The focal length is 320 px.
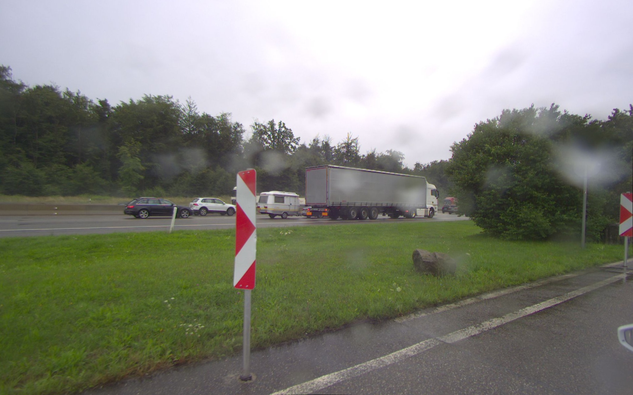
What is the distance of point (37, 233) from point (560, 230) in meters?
17.6

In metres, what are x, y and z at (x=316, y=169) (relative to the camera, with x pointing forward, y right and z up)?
(23.10, -0.19, 2.12)

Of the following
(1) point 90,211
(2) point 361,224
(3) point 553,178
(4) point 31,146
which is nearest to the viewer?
(3) point 553,178

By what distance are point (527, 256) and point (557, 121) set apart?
27.3 feet

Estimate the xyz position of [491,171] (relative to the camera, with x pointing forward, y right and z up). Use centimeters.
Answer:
(1270, 676, 109)

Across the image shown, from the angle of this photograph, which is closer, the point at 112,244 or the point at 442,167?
the point at 112,244

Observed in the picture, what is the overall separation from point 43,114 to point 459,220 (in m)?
87.8

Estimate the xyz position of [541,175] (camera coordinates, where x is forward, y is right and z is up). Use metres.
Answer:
(11.68, 8.00, 0.85)

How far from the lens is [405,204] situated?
30.8 m

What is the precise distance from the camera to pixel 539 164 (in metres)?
11.6

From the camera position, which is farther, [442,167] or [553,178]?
[442,167]

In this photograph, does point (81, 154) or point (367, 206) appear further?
point (81, 154)

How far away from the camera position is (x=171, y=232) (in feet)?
38.5

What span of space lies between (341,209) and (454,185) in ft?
34.5

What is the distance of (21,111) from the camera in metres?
71.3

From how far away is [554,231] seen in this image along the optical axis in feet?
39.2

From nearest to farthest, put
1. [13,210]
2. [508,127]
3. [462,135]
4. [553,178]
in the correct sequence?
[553,178] < [508,127] < [462,135] < [13,210]

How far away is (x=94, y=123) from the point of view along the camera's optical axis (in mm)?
74883

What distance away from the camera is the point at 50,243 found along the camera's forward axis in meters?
8.96

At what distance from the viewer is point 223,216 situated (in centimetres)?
293

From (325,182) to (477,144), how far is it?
11780mm

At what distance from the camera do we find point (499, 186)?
12898 mm

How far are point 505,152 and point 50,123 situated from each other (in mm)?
89310
